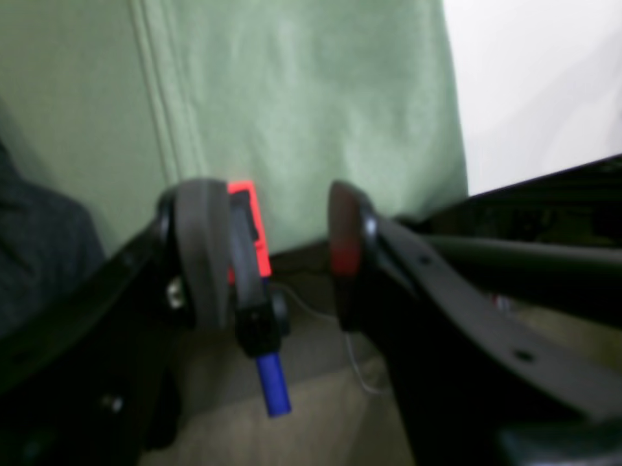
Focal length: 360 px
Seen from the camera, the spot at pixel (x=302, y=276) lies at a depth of 973 mm.
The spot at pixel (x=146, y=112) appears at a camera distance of 186 mm.
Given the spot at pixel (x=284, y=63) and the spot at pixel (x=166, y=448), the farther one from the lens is the spot at pixel (x=166, y=448).
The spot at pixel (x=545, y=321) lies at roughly 1073 mm from the camera.
